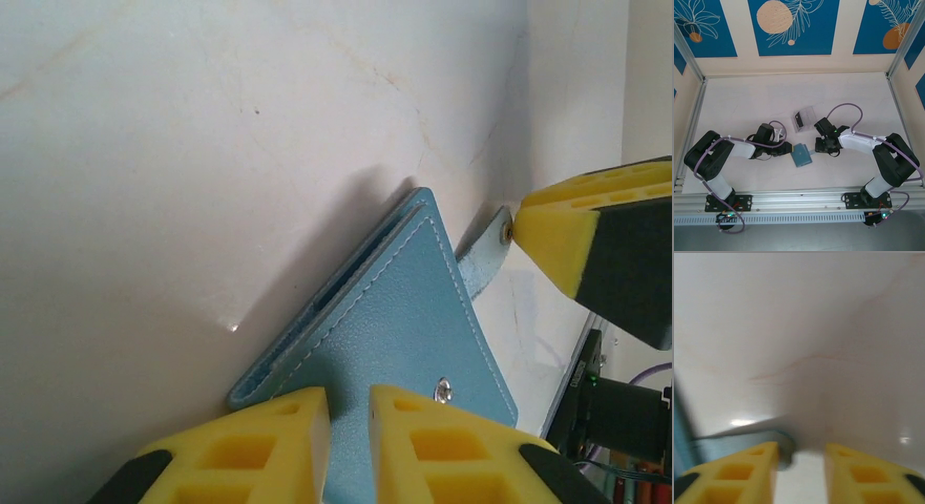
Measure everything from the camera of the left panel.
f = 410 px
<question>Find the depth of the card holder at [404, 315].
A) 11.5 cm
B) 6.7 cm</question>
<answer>A) 11.5 cm</answer>
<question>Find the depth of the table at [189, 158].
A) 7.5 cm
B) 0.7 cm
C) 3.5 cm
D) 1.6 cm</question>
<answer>A) 7.5 cm</answer>
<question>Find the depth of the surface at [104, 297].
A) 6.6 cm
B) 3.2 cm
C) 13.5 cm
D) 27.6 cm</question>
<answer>A) 6.6 cm</answer>
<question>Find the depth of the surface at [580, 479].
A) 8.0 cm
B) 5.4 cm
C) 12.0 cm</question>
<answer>B) 5.4 cm</answer>
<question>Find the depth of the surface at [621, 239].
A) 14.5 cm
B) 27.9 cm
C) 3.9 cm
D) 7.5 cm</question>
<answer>A) 14.5 cm</answer>
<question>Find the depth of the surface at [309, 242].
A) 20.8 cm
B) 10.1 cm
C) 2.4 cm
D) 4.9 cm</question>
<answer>B) 10.1 cm</answer>
